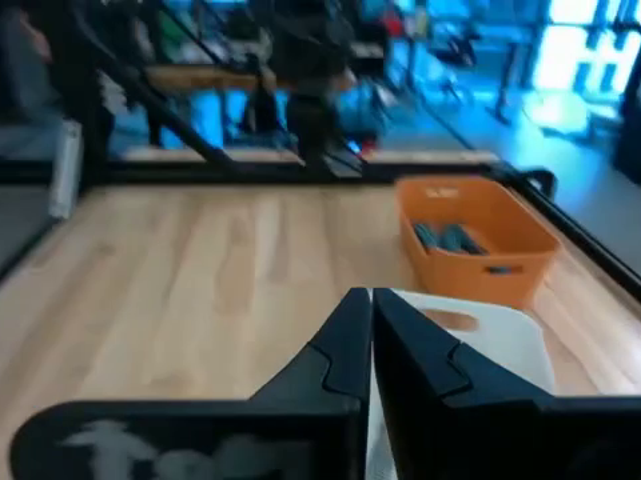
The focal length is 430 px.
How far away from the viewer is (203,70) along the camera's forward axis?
169.0cm

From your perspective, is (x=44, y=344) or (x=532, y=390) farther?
(x=44, y=344)

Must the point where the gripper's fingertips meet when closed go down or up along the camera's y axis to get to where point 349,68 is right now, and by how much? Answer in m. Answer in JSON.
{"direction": "up", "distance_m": 0.214}

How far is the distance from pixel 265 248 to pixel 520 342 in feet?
1.100

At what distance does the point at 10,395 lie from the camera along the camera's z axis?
36.4cm

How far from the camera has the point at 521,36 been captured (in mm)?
4005

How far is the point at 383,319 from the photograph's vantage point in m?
0.087

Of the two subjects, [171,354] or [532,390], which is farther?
[171,354]

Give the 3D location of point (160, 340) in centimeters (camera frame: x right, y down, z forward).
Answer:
(-15.2, 9.6, 42.2)

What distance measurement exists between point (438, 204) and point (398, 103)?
3780 millimetres

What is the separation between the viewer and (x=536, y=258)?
0.425 m

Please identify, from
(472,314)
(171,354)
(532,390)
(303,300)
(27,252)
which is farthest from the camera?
(27,252)

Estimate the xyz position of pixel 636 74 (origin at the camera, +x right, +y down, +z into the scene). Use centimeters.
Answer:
(272.7, -143.5, 359.9)

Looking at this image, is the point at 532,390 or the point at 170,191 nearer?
the point at 532,390

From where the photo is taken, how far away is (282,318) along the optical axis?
1.494ft

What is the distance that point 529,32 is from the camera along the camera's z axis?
3.982 metres

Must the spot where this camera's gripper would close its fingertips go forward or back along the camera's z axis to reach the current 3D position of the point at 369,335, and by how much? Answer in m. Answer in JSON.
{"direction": "back", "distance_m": 0.030}

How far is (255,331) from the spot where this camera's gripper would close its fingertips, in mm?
345

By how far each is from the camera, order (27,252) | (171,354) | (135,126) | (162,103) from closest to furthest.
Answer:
1. (171,354)
2. (27,252)
3. (162,103)
4. (135,126)

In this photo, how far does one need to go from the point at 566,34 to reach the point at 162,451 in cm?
494.8

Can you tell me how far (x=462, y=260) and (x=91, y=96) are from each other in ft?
1.929

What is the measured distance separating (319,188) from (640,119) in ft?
11.084

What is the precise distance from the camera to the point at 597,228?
244.7 centimetres

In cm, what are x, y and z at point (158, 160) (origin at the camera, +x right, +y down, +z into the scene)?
(-28.7, -14.1, 78.4)

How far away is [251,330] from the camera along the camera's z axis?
1.437ft

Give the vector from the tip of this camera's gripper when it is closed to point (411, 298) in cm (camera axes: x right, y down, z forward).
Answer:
(6.2, 3.1, 25.5)

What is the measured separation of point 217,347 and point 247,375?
4.8 centimetres
